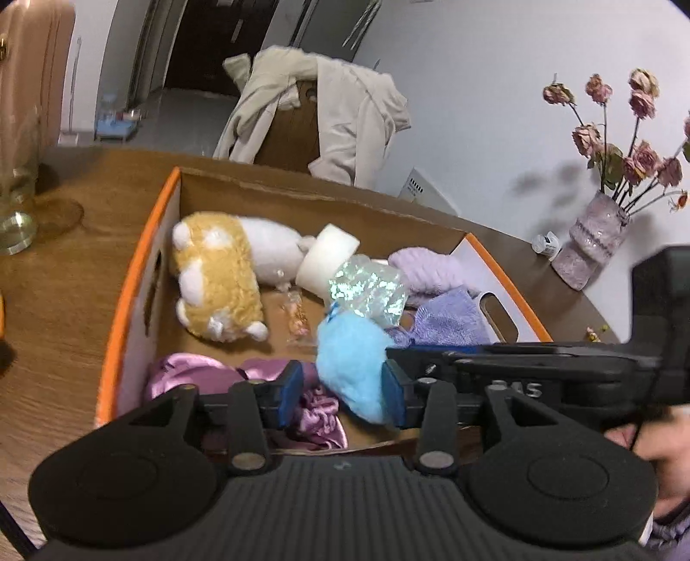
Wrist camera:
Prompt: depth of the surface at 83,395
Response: 14.2 cm.

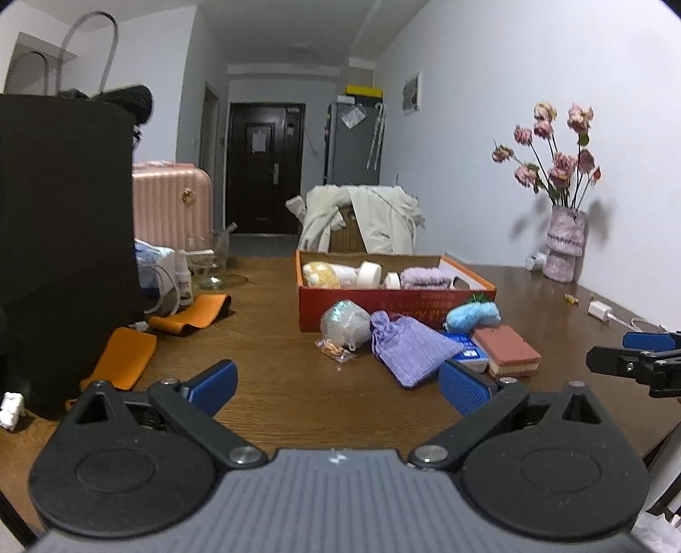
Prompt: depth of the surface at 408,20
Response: 210.7 cm.

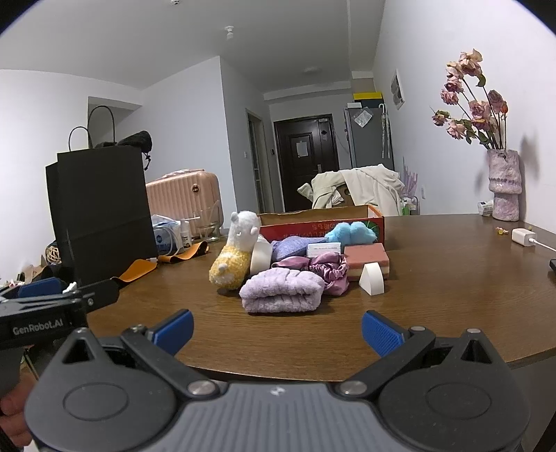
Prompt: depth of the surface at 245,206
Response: 346.0 cm.

